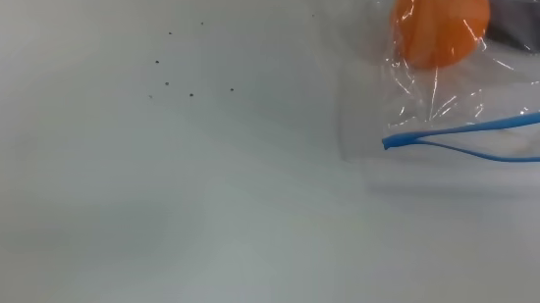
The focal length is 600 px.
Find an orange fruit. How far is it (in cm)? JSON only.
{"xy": [440, 13], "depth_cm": 46.1}
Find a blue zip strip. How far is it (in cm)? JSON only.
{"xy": [397, 140], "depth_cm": 45.1}
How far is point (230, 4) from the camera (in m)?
0.53
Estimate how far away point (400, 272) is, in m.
0.39
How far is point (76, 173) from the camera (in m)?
0.43
